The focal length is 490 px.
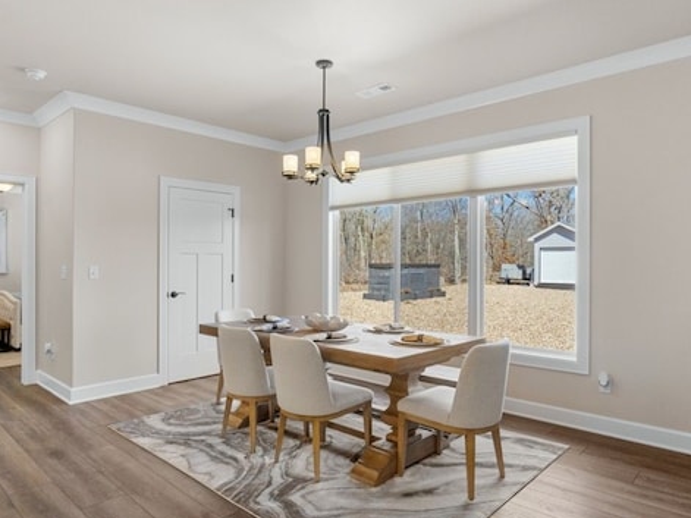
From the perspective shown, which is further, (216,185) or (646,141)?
(216,185)

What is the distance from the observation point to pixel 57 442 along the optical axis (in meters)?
3.29

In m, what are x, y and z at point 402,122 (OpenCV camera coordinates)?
(0.55, -1.32, 4.74)

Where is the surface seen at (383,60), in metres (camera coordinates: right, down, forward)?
(0.27, -1.40, 3.48)

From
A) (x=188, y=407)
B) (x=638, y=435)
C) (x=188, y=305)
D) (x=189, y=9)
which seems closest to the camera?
(x=189, y=9)

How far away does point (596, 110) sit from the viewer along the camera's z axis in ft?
11.6

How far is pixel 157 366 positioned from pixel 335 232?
90.9 inches

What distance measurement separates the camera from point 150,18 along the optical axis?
2.88 m

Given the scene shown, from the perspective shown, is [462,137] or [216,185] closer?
[462,137]

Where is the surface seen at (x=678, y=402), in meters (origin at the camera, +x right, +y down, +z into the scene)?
(2.16, 0.93, 3.18)

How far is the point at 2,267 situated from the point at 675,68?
391 inches

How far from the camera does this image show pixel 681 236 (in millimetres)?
3180

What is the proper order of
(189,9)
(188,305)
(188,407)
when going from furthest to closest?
(188,305)
(188,407)
(189,9)

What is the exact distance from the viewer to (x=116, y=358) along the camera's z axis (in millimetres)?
4460

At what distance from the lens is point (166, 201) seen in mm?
4831

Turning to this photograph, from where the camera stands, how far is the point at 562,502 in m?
2.51

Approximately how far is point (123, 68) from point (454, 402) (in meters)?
3.28

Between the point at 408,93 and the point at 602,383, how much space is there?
2.71 m

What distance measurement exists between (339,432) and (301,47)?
2583 millimetres

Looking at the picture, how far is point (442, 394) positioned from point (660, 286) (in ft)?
5.53

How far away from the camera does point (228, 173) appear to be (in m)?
5.39

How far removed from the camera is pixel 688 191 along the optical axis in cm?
316
